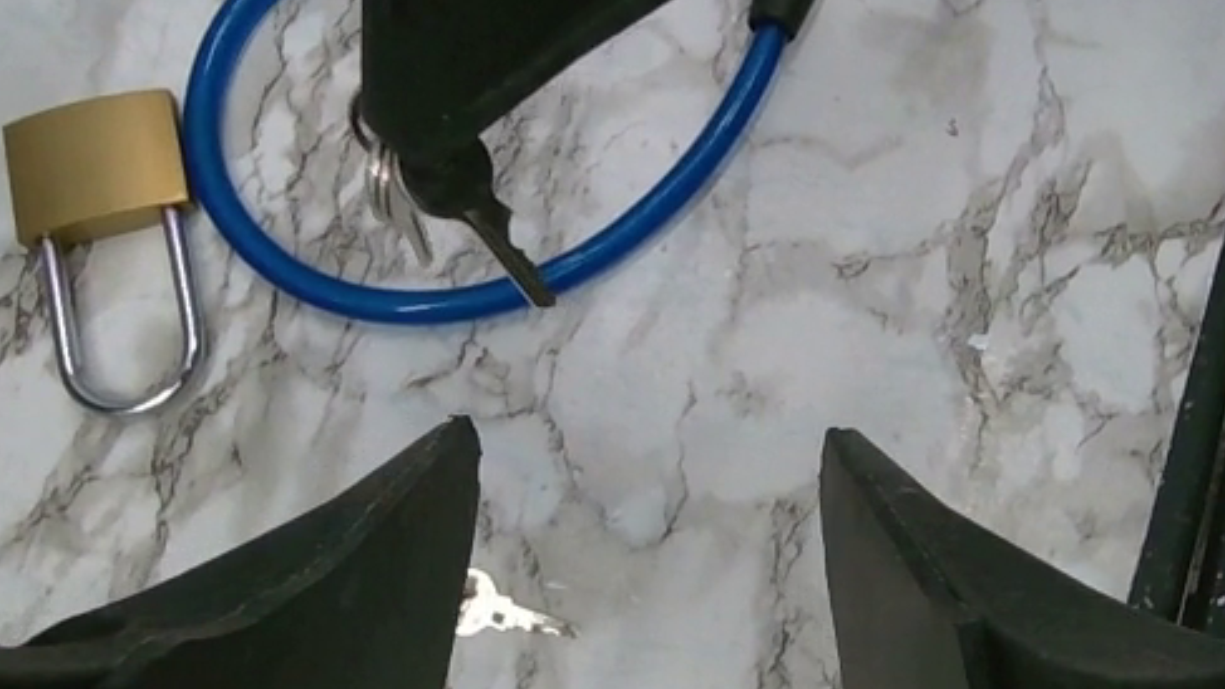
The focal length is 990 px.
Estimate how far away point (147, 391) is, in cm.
32.6
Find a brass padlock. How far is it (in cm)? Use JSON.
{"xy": [94, 164], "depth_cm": 33.2}
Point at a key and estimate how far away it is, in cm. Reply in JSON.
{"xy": [486, 607], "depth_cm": 31.0}
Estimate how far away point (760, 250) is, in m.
0.351
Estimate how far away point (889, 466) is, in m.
0.126
